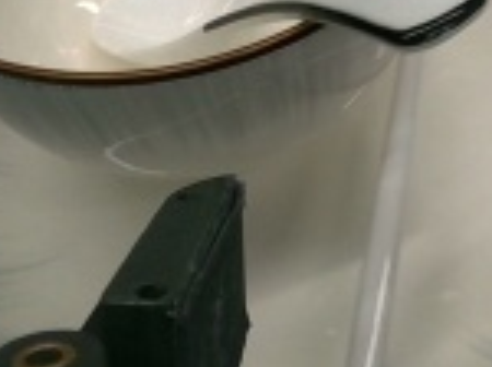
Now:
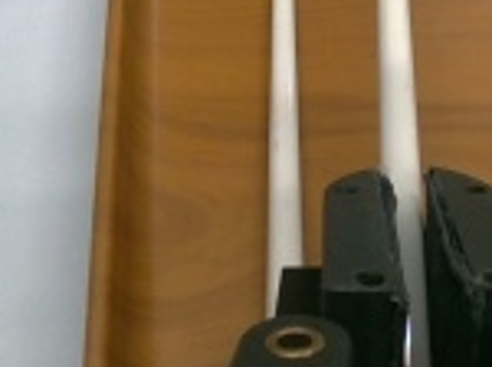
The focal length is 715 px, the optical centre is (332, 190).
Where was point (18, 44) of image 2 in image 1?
out of view
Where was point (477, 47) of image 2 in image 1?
out of view
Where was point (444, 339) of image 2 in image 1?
on the gripper
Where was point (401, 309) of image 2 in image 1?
on the gripper
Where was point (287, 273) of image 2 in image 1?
on the gripper
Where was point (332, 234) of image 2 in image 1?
on the gripper
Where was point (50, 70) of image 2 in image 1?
out of view
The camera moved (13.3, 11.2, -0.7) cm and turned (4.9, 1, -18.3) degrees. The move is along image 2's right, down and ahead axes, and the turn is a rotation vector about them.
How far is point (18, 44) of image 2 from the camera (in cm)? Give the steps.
Same point in image 1: out of view, so can't triangulate
Depth by eye ≈ 15.7 cm
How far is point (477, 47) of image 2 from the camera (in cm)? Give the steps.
Same point in image 1: out of view, so can't triangulate
Depth by eye ≈ 17.3 cm
